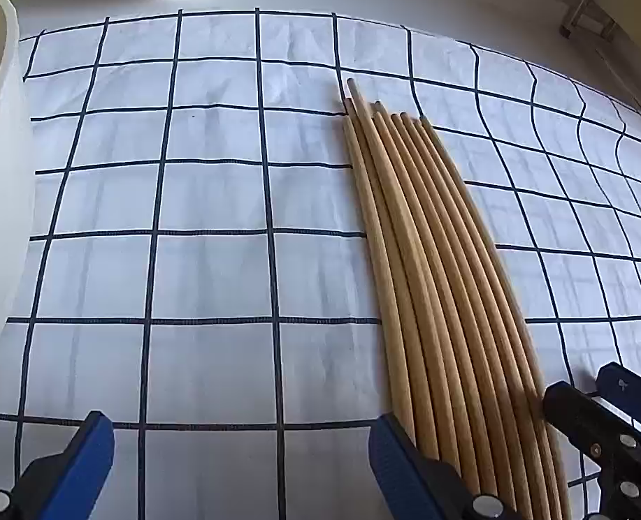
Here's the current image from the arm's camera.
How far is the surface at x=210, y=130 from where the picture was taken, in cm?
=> 19.8 cm or so.
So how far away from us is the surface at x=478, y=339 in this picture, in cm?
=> 16.7 cm from the camera.
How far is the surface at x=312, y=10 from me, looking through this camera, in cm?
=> Roughly 29.4 cm.
